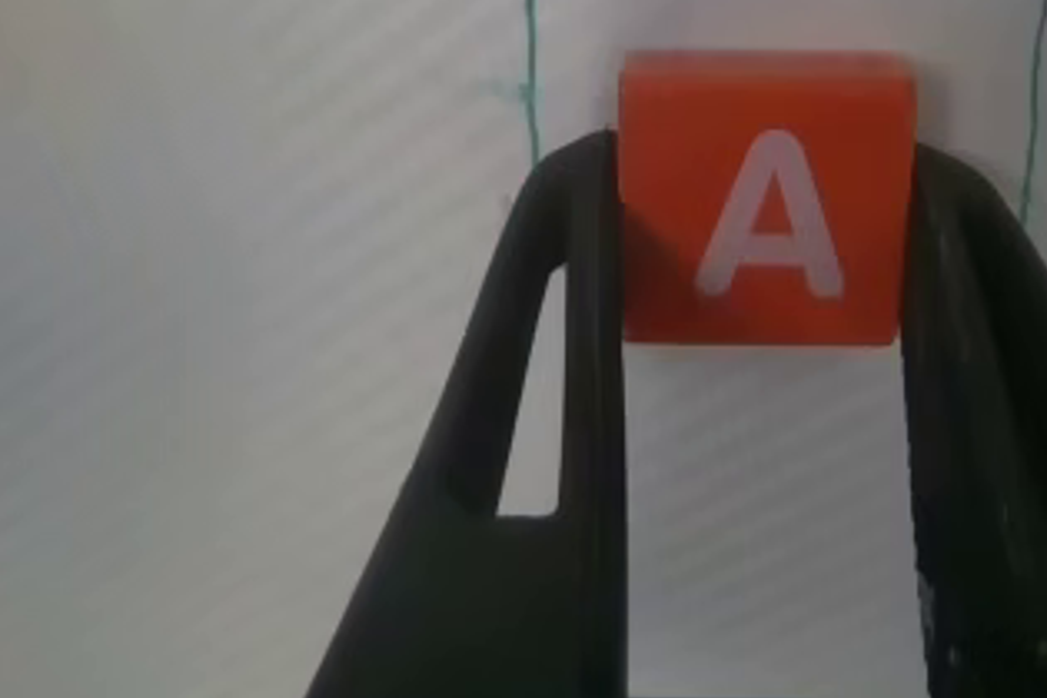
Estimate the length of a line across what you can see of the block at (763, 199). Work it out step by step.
Actual size ≈ 3.0 cm
Edges: (623, 199), (909, 199)
Size in pixels = 909 - 623 = 286 px
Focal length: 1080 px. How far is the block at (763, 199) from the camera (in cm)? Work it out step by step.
Depth = focal length · actual size / size in pixels = 1080 · 3.0 / 286 = 11.3 cm
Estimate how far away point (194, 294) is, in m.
0.14
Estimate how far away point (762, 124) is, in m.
0.11
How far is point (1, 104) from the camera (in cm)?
13.2
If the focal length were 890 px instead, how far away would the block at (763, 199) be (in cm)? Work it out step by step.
Depth = focal length · actual size / size in pixels = 890 · 3.0 / 286 = 9.3 cm
